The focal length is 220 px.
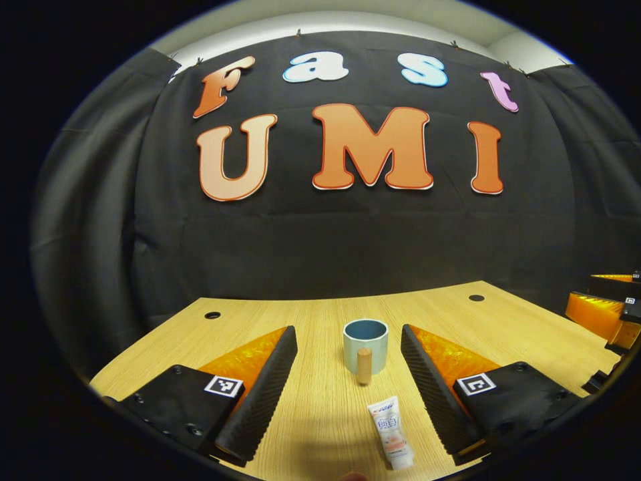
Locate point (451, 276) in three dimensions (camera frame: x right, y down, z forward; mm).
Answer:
(433, 138, 605)

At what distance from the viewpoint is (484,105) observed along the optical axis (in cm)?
50.9

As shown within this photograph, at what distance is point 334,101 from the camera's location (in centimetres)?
55.5

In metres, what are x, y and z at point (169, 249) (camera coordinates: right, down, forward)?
(-0.601, 0.034, 0.688)

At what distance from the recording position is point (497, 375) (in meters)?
0.05

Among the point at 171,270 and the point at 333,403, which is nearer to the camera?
the point at 333,403

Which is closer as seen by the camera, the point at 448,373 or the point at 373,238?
the point at 448,373

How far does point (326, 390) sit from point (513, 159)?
101.5 centimetres

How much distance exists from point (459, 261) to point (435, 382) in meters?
0.67

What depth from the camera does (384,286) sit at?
645 millimetres

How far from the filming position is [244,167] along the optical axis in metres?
0.61

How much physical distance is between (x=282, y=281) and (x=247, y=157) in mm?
461

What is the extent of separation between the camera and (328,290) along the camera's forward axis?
25.90 inches

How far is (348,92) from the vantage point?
0.55 m

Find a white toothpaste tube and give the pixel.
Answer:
(392, 432)

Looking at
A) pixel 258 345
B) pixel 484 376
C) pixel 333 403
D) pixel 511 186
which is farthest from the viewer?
pixel 511 186

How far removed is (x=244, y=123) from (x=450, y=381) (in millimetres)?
810

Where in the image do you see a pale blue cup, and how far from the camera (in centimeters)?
[366, 341], 28.1 centimeters

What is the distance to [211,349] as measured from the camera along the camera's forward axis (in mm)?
373
